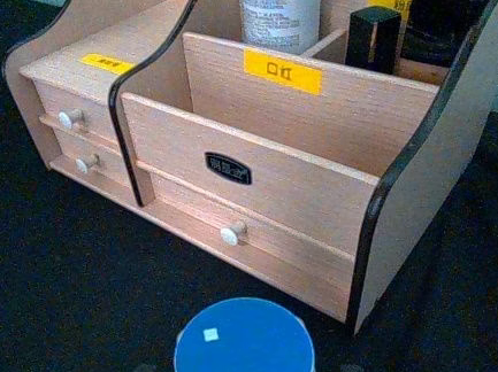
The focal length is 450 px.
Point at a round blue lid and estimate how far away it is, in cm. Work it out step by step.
Pixel: (244, 357)
Edge pixels: (174, 361), (313, 361)
Apparent size = 313 - 174 = 139 px
True size ~ 5.3 cm
Distance = focal length * true size / apparent size = 450 * 5.3 / 139 = 17.2 cm
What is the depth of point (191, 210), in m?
0.299
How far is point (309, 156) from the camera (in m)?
0.202
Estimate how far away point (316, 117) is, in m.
0.253
